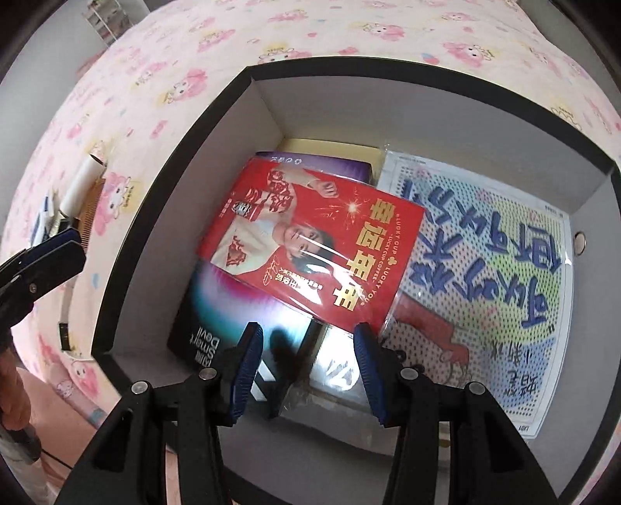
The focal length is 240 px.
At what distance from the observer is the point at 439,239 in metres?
0.137

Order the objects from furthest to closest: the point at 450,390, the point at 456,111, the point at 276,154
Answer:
the point at 276,154 > the point at 456,111 > the point at 450,390

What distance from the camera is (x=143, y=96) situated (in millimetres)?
269

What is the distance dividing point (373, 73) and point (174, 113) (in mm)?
269

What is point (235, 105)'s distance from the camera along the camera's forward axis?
0.152 meters

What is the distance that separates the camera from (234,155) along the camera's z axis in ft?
0.566

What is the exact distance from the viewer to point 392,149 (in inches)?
6.53

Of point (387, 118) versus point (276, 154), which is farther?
point (276, 154)

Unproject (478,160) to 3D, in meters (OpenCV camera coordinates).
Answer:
(0.125, -0.077, 0.129)

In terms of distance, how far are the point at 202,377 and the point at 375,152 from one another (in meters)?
0.188

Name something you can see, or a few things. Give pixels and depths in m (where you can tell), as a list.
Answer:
- purple-black packet [217, 311]: 0.154 m
- dark box [155, 218]: 0.133 m
- red card pack [311, 249]
- dotted blue-lettered sheet [485, 280]

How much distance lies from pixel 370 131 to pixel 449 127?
2.44 inches

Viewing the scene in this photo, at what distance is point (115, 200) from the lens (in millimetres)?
222

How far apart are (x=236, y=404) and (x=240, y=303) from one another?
0.090m

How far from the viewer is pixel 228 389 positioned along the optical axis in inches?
2.66

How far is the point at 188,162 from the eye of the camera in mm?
142

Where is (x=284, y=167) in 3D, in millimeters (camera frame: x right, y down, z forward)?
(-17, -74, 171)

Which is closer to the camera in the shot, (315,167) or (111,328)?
(111,328)
